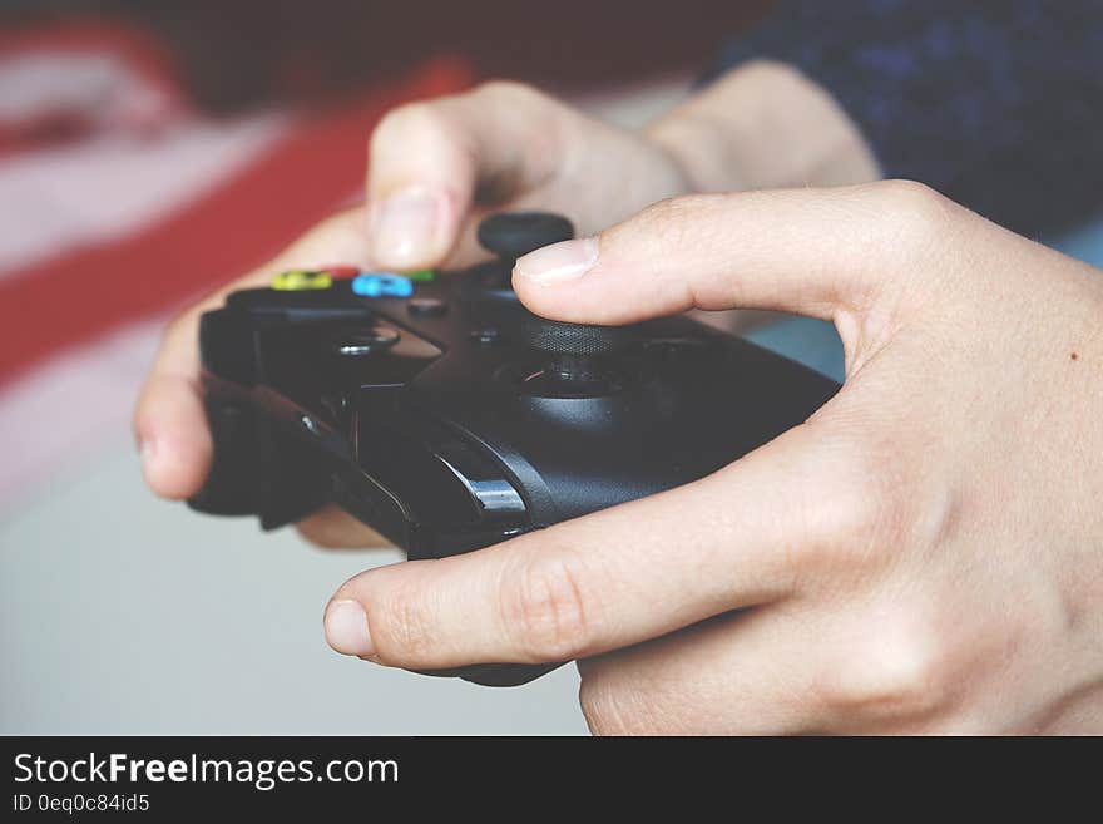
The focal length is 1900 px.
the black game controller z distance from camera: 31 cm.
